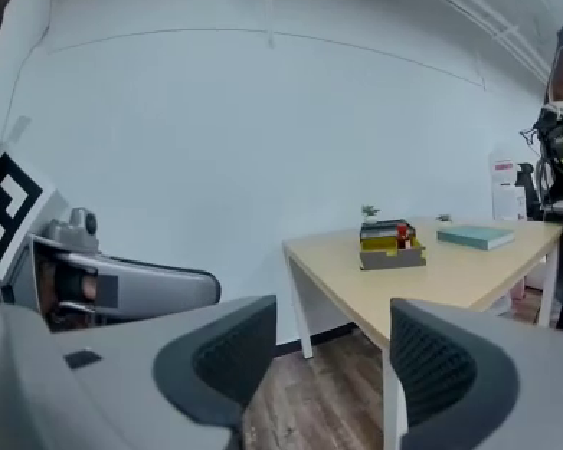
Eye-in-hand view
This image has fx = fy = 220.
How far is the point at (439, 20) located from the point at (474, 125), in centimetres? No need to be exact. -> 142cm
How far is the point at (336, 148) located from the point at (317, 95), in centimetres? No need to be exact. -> 39cm
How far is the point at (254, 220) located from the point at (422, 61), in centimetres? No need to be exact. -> 212cm
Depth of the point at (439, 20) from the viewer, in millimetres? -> 1422mm
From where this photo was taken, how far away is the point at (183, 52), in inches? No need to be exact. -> 44in
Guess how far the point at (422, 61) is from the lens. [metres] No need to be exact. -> 1.41m
